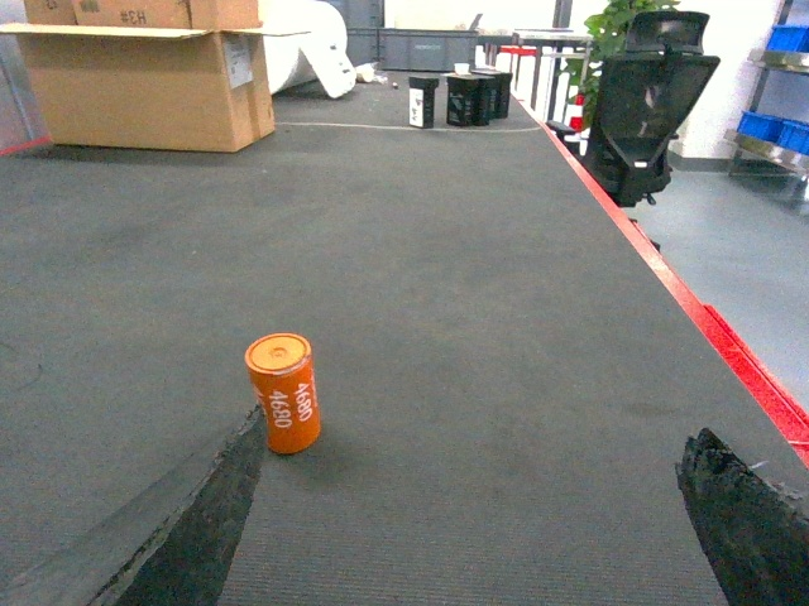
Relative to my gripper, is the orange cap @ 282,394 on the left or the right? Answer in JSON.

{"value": "left"}

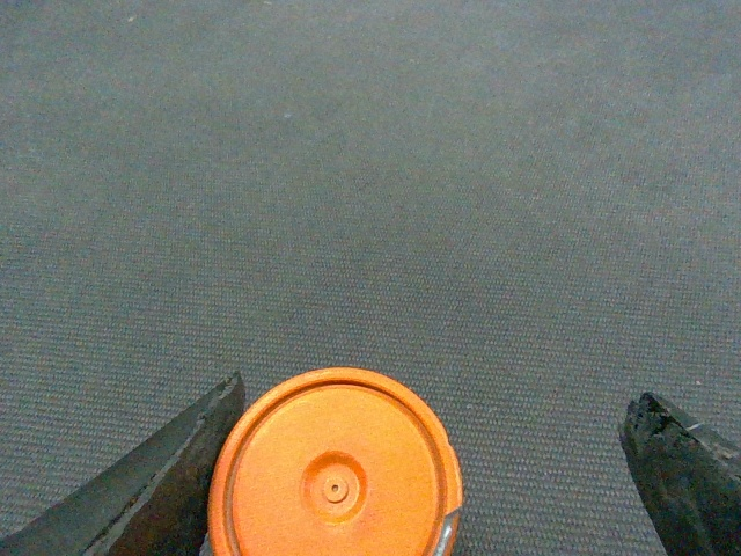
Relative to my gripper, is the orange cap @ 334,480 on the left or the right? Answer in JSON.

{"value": "left"}

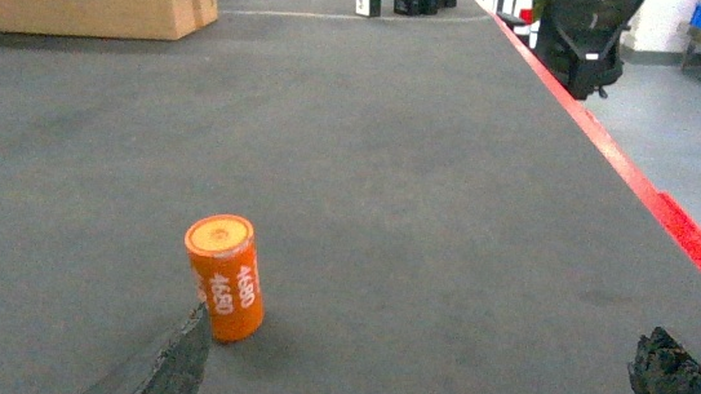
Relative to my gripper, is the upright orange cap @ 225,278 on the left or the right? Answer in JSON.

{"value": "left"}

